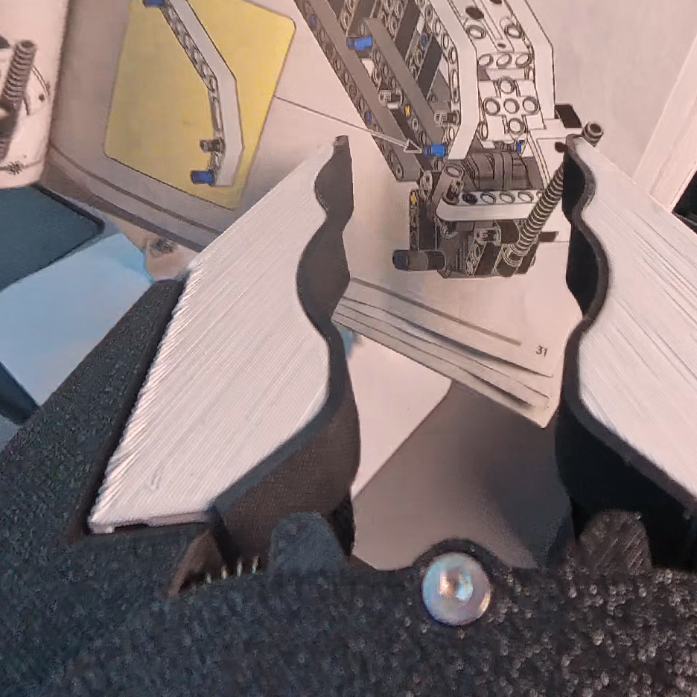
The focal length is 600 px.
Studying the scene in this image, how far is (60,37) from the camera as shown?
174 millimetres

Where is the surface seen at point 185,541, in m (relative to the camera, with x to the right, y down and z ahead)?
(-0.015, 0.017, 0.069)

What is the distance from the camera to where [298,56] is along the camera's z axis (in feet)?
0.511

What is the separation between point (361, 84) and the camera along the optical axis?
15.3 centimetres

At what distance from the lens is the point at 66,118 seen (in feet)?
0.626

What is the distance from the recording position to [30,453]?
79 millimetres

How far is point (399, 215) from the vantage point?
0.165 m

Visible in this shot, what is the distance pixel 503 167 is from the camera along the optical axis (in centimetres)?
15.0

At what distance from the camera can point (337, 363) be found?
0.082 meters

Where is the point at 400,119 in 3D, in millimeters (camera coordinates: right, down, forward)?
(14, -62, 153)

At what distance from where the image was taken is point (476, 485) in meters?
0.327

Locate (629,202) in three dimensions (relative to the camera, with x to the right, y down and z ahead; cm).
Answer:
(5.1, -2.6, 9.9)
